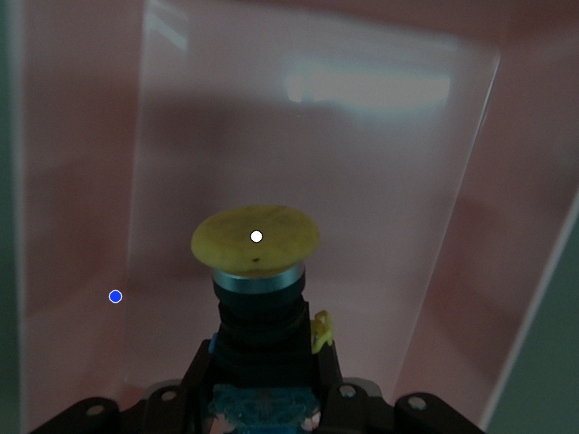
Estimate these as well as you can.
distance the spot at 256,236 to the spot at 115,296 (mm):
219
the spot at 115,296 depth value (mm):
295
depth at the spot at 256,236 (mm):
119
